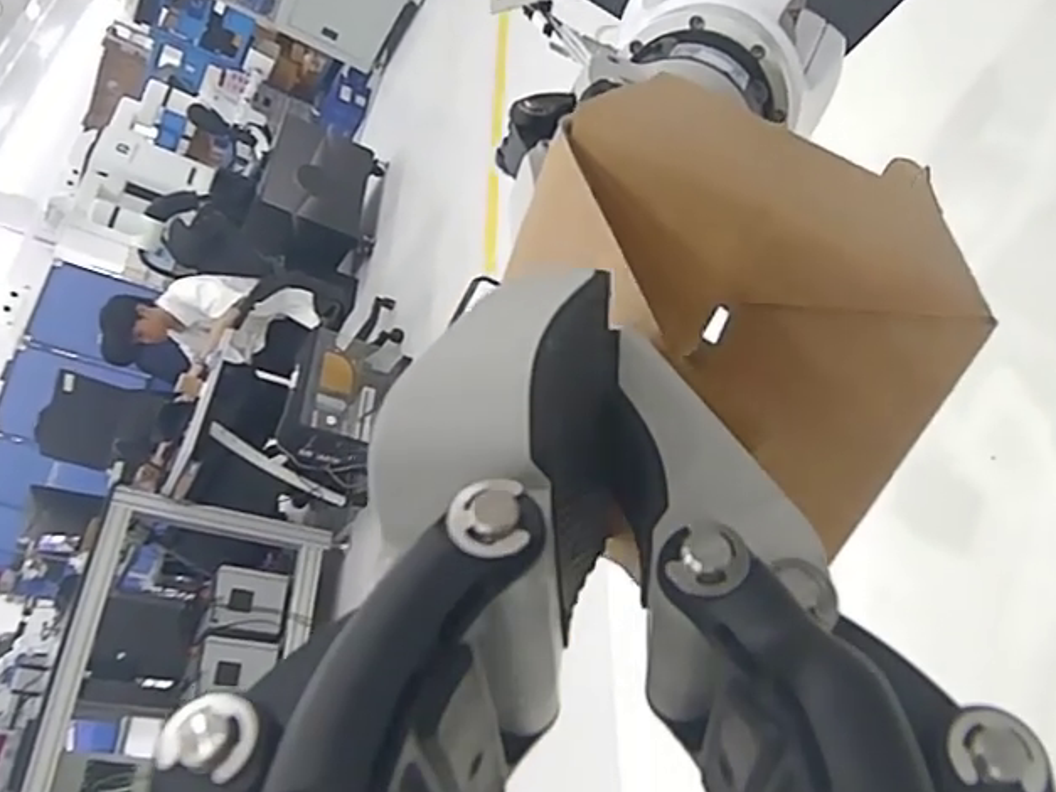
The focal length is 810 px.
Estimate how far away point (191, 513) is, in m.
3.015
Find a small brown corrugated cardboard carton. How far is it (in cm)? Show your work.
Position in the image: (836, 270)
Edge pixels: (582, 108), (934, 412)
Apparent span = √((934 − 582)² + (412 − 108)²) = 465 px
True span ≈ 9.4 cm
Distance from the camera = focal length × true span ÷ apparent span = 810 × 9.4 ÷ 465 = 16.4 cm
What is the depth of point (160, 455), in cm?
306.7
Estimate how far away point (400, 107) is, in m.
5.244
